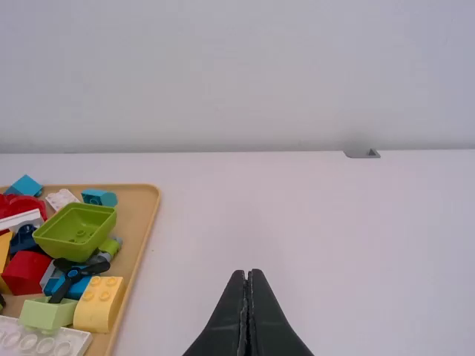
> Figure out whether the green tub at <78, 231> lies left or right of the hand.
left
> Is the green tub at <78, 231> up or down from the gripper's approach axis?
down
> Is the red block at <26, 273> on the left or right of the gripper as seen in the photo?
left
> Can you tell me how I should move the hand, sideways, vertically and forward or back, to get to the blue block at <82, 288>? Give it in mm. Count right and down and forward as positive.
-158, 145, 136
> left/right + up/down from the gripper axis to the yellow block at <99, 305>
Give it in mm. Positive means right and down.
-134, 148
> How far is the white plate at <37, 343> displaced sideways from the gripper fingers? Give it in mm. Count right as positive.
-173
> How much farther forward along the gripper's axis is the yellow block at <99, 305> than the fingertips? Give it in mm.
118
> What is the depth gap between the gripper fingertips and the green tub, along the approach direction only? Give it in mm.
205
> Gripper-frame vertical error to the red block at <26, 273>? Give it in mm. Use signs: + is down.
137
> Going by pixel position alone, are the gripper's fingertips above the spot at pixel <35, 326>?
yes
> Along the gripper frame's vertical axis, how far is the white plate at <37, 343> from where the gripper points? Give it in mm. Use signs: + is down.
155
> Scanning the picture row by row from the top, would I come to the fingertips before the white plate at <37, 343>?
yes
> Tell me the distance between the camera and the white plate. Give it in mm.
240
